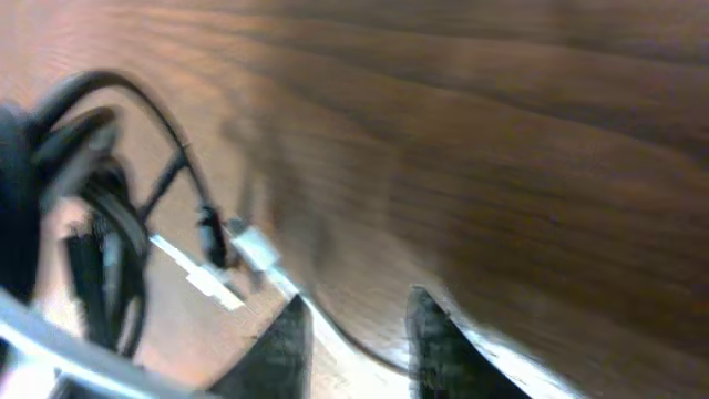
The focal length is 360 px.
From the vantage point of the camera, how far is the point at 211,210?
0.606ft

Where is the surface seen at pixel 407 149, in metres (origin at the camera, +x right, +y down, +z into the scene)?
(0.017, -0.015, 0.110)

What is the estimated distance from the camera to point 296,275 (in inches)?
5.89

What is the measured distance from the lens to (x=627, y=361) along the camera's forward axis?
75 millimetres

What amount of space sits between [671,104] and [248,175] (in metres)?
0.151

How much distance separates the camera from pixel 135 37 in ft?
0.890

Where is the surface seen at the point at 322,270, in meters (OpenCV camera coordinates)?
(-0.011, 0.028, 0.139)

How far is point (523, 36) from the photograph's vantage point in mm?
86

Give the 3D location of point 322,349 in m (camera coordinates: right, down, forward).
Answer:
(-0.011, 0.060, 0.141)

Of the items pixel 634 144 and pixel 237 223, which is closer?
pixel 634 144

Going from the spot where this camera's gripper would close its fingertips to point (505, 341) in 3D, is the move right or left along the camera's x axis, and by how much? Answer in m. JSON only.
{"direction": "right", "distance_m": 0.040}

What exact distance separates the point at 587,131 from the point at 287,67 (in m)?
0.112

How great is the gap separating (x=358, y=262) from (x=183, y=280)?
155 mm

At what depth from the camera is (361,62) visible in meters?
0.121

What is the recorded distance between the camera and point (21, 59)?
646 millimetres

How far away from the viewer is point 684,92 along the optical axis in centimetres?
6.7

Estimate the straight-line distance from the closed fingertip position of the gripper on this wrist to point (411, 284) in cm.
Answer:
2.6

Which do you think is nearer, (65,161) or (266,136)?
(65,161)

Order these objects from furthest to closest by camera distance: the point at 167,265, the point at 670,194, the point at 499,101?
the point at 167,265 > the point at 499,101 > the point at 670,194

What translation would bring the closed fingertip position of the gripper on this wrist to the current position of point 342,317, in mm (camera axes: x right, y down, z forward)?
(-3, 9, 38)

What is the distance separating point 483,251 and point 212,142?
0.155m

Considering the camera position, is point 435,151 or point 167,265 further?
point 167,265

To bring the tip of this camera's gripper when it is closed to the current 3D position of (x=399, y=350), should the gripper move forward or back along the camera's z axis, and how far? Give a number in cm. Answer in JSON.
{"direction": "forward", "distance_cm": 2.1}

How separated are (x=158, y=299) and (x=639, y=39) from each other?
0.296 m

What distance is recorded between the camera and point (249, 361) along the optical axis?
61 mm

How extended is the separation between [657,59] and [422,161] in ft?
0.184

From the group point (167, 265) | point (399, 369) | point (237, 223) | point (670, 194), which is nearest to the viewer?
point (670, 194)
